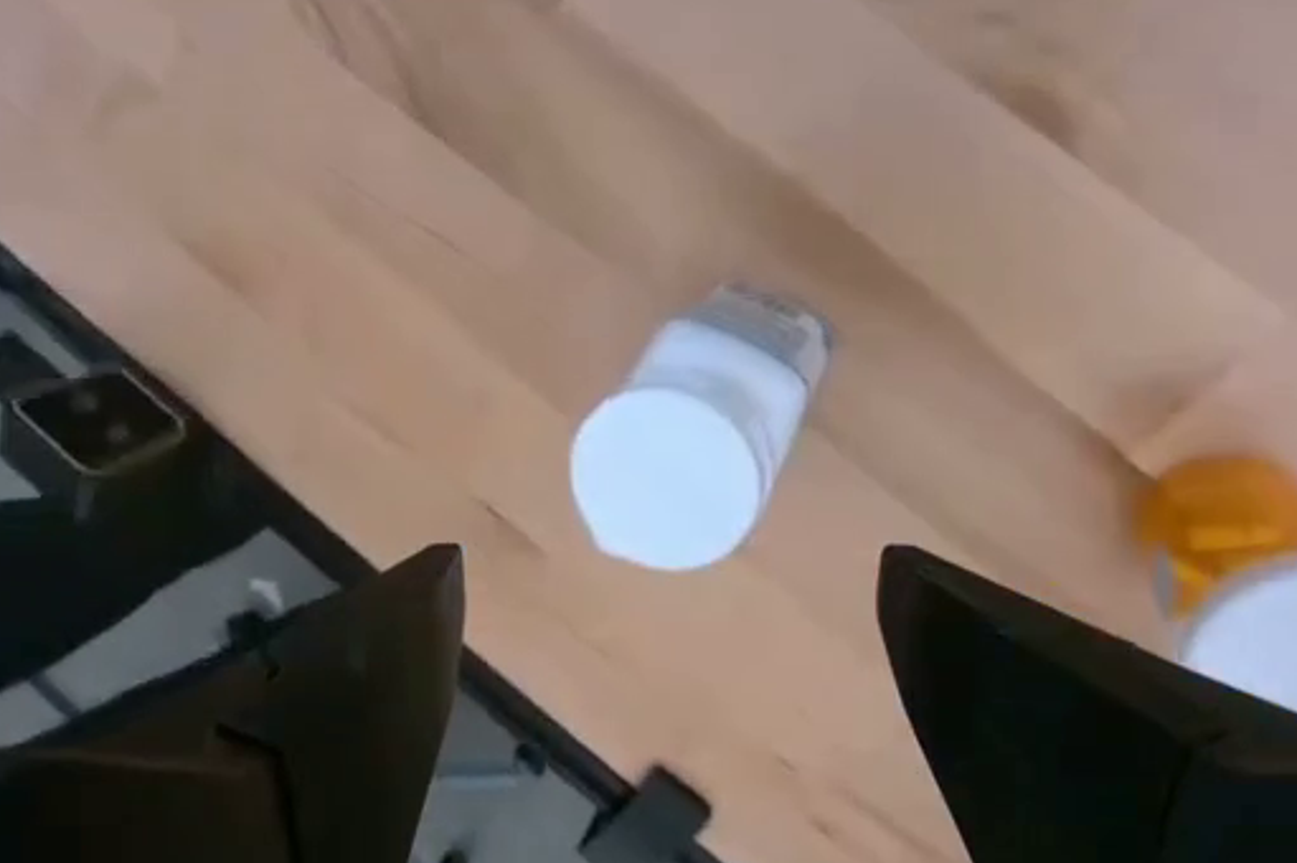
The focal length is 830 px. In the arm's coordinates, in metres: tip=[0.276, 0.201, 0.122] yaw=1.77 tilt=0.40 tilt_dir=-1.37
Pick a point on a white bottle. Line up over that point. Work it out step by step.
White bottle: pixel (686, 440)
Spot straight below the gripper: (762, 447)
Offset right in the image: about -0.013 m
Offset up in the image: about 0.002 m
Image right, in the arm's axes = (cos(yaw), sin(yaw)) = (cos(1.77), sin(1.77)) = (-0.198, 0.980)
Image up, in the arm's axes = (-sin(yaw), cos(yaw)) = (-0.980, -0.198)
Move = offset right * image right + offset up * image up = -0.013 * (-0.198, 0.980) + 0.002 * (-0.980, -0.198) = (0.001, -0.013) m
New position = tip + move = (0.276, 0.201) + (0.001, -0.013) = (0.277, 0.188) m
Length of the move = sqrt(0.001^2 + (-0.013)^2) = 0.013 m
Lined up to begin with (within 0.02 m)? 0.013 < 0.02, so yes
